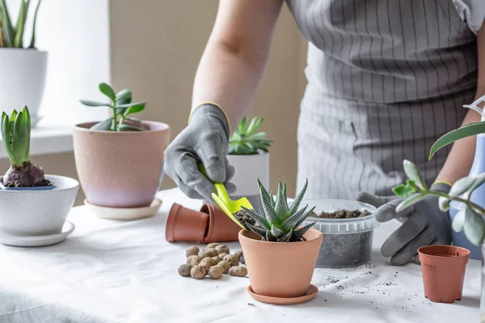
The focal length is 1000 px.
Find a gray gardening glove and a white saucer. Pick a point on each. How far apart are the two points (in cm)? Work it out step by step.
Gray gardening glove: at (202, 150), depth ≈ 161.1 cm
White saucer: at (124, 211), depth ≈ 175.6 cm
Offset across the image ≈ 17.7 cm
Depth offset = 175.6 - 161.1 = 14.5 cm
Total distance = √(offset across the image² + depth offset²) = √(17.7² + 14.5²) = 22.9 cm
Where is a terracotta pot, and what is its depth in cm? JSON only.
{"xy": [120, 164], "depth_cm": 175.4}
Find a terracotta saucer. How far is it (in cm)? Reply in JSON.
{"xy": [285, 300], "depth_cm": 132.1}
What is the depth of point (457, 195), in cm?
110.1
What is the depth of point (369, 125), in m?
1.90
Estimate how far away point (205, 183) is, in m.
1.58
